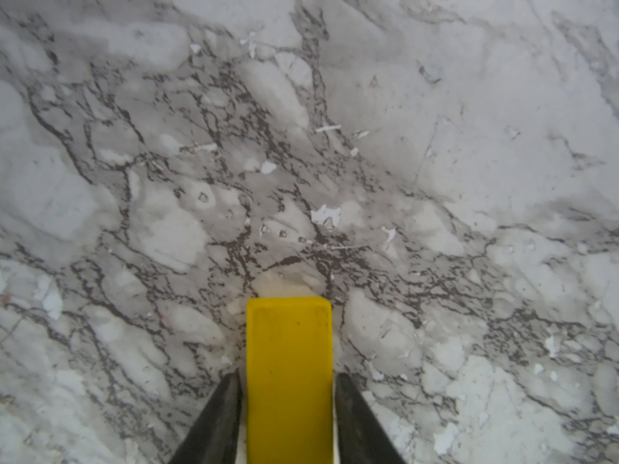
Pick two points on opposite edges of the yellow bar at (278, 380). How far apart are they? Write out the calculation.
True span: about 2.9 cm
Edges: (247, 380), (332, 380)
Span in pixels = 332 - 247 = 85 px
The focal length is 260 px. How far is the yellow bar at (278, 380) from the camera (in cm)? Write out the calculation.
Distance from the camera = focal length * true span / span in pixels = 260 * 2.9 / 85 = 8.9 cm
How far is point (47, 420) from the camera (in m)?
0.091
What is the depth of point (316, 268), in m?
0.107
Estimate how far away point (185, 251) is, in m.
0.100
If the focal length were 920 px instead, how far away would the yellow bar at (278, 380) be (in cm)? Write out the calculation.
Distance from the camera = focal length * true span / span in pixels = 920 * 2.9 / 85 = 31.4 cm
